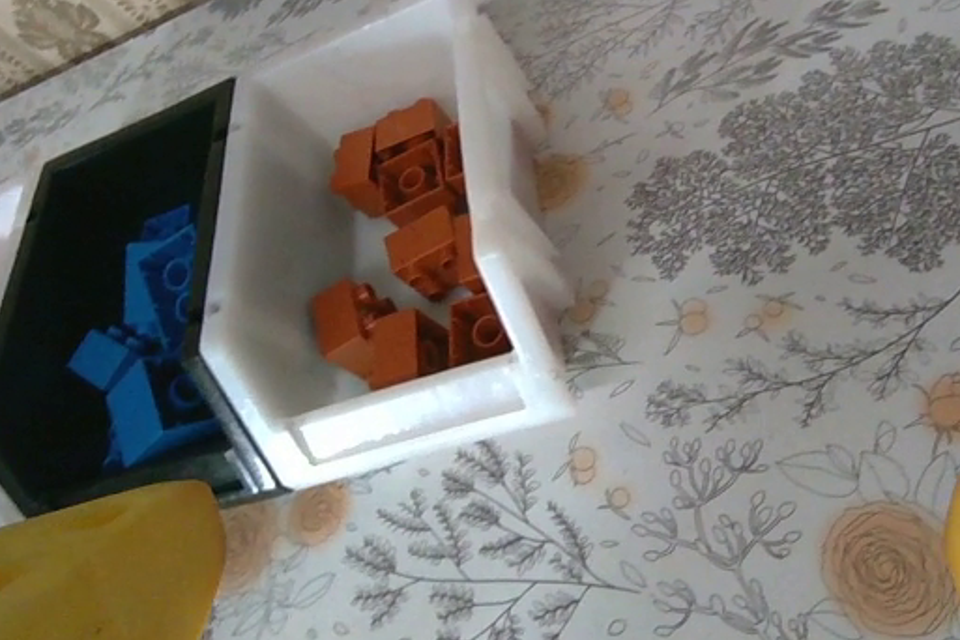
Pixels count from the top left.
1. Would a move to the left bring the gripper in line with the orange legos at pixel 412,261? (Y/N)
Y
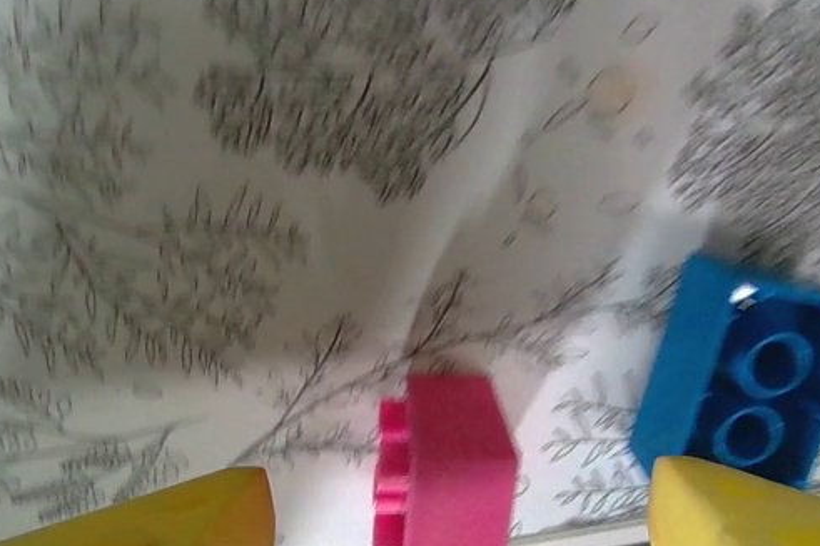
2. Would a move to the left bring the gripper in line with the blue brick at pixel 757,389? (Y/N)
N
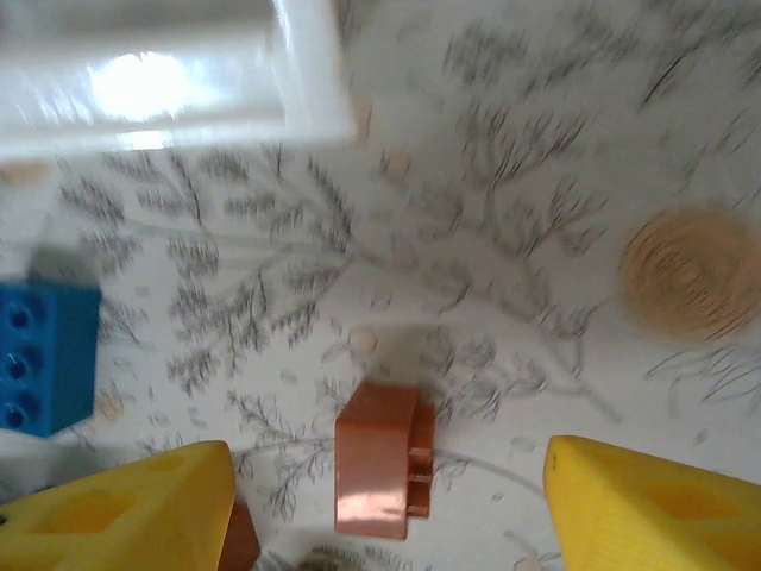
3. Would a move to the left bring the gripper in line with the blue brick at pixel 43,357? (Y/N)
Y
